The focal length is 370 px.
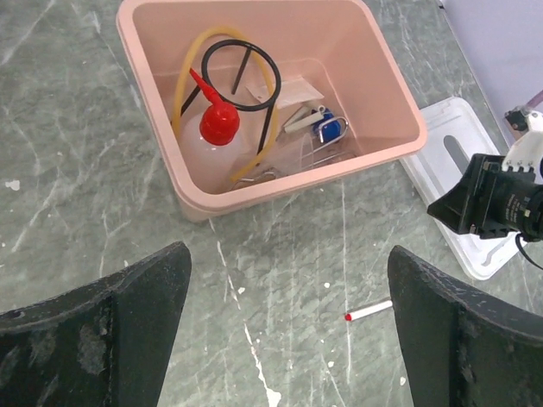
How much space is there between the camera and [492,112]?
2.337 feet

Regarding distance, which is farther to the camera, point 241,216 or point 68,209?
point 241,216

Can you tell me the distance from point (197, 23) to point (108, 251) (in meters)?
0.256

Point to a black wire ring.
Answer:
[241,57]

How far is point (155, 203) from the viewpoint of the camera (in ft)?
1.439

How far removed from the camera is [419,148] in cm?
40.4

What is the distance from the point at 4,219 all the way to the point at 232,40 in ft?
0.946

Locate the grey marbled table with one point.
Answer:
(41, 195)

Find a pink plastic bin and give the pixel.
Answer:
(395, 135)

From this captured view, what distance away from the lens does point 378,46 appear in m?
0.438

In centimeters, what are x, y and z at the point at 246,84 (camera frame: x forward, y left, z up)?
(49.9, 3.2, 15.7)

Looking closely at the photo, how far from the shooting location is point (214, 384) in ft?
1.310

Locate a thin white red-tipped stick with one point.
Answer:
(370, 309)

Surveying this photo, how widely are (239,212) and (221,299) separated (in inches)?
4.22

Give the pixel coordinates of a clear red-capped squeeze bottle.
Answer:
(217, 126)

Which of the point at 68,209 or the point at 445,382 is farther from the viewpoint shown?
the point at 68,209

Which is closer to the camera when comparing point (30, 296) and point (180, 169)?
point (180, 169)

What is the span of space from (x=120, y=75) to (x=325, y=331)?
40.4cm

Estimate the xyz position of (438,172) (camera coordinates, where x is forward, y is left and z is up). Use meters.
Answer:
(0.582, -0.271, 0.050)

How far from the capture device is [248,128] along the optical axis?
0.500m

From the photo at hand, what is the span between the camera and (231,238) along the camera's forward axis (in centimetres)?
45.5

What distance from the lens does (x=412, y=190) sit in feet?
1.869
